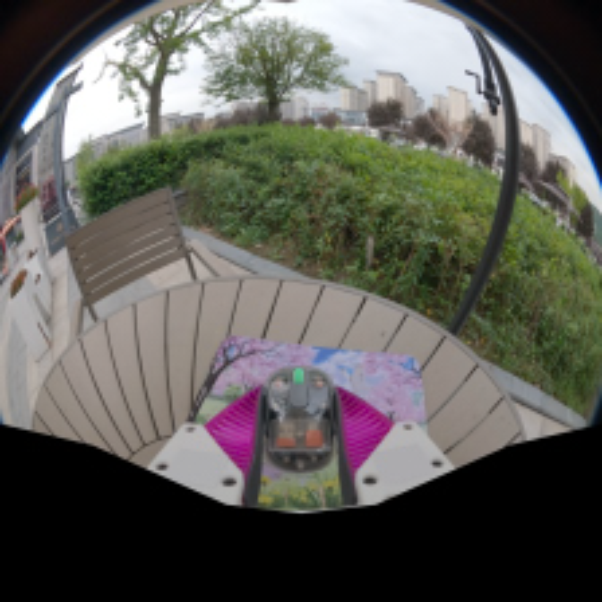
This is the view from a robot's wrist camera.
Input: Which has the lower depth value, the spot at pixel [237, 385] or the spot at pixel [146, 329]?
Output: spot at pixel [237, 385]
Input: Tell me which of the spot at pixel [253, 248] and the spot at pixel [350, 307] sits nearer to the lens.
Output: spot at pixel [350, 307]
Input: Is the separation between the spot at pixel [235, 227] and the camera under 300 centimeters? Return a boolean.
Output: True
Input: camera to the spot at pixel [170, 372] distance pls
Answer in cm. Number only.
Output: 26.8
